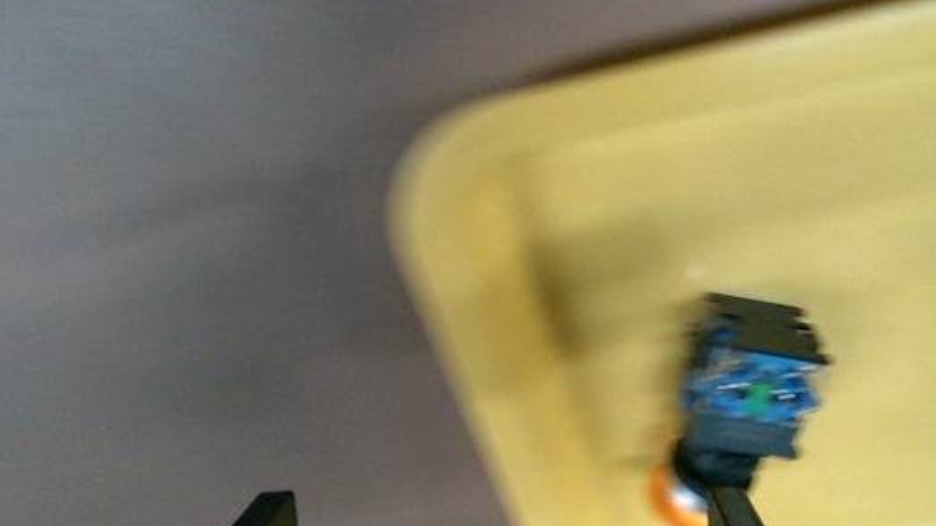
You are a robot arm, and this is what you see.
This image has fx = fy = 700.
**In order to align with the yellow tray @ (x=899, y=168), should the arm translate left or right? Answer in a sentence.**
Aligning the TCP with the yellow tray requires a shift to the right.

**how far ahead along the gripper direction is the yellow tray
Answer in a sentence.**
Moving straight along its axis, the tool tip reaches the level of the yellow tray after 42 mm.

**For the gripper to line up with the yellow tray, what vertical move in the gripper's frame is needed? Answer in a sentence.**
Looking through the wrist camera, the vertical separation between the gripper's forward line and the yellow tray is 78 mm up.

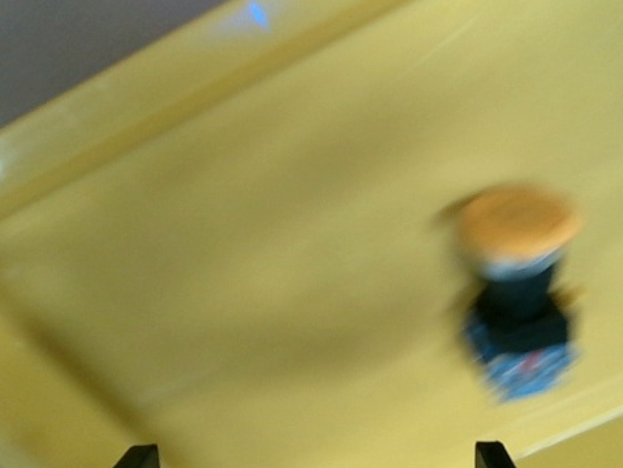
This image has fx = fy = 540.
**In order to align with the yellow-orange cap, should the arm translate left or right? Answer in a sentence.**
Aligning the TCP with the yellow-orange cap requires a shift to the right.

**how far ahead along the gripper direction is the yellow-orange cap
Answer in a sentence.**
Moving straight along its axis, the tool tip reaches the level of the yellow-orange cap after 25 mm.

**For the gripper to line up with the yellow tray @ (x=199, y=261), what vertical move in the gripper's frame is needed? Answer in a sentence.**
Looking through the wrist camera, the vertical separation between the gripper's forward line and the yellow tray is 55 mm up.

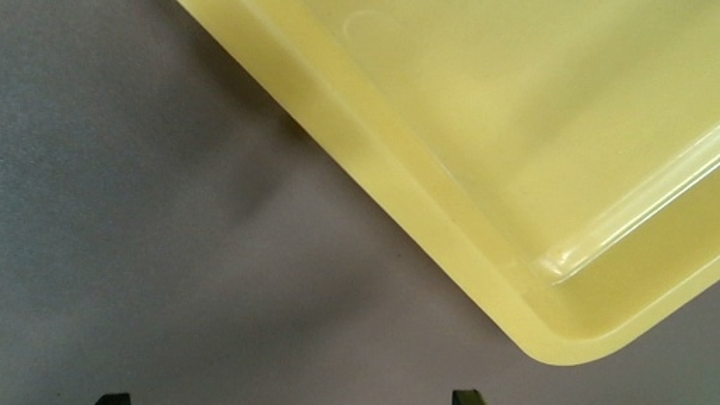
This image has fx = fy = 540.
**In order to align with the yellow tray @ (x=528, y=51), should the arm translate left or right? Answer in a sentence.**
Aligning the TCP with the yellow tray requires a shift to the right.

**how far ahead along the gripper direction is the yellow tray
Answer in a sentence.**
Moving straight along its axis, the tool tip reaches the level of the yellow tray after 41 mm.

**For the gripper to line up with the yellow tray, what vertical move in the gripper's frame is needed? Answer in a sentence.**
Looking through the wrist camera, the vertical separation between the gripper's forward line and the yellow tray is 110 mm up.

